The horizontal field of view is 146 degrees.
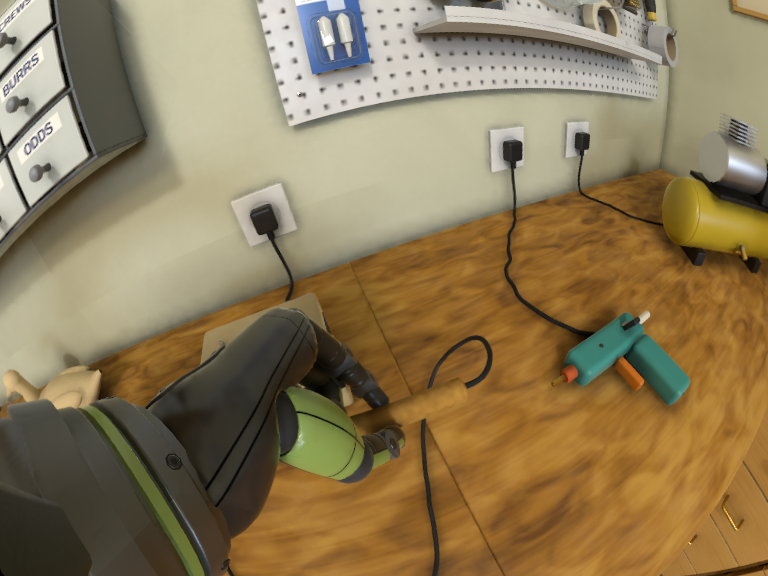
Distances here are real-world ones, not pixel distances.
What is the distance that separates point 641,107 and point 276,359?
1046mm

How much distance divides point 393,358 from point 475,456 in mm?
152

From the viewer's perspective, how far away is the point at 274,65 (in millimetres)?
296

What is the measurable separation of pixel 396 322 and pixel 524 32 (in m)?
0.486

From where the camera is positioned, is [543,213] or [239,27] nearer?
[239,27]

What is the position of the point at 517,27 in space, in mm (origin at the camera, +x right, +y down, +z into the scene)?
(178, -348, 267)

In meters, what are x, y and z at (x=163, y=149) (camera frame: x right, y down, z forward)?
(-0.316, -0.199, 0.319)

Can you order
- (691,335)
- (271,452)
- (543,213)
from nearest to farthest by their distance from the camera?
(271,452)
(691,335)
(543,213)

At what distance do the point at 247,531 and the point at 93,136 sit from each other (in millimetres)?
427

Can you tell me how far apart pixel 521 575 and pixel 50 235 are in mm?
781

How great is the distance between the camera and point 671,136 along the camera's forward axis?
592mm

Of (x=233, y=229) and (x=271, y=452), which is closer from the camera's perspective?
(x=271, y=452)

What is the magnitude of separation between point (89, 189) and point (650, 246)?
3.203 ft

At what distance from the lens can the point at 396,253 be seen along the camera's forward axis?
519mm

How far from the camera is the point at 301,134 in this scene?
0.386m

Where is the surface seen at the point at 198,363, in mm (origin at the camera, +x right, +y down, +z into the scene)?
(-287, 117, 396)

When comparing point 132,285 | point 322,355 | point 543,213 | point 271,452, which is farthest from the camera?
point 543,213

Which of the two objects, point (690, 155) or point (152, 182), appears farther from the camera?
point (690, 155)

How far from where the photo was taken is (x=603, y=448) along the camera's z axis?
212mm

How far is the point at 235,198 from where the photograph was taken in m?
0.406

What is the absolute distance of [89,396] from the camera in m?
0.305

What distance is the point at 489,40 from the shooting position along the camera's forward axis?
0.346 m

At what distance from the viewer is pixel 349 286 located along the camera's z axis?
0.473m
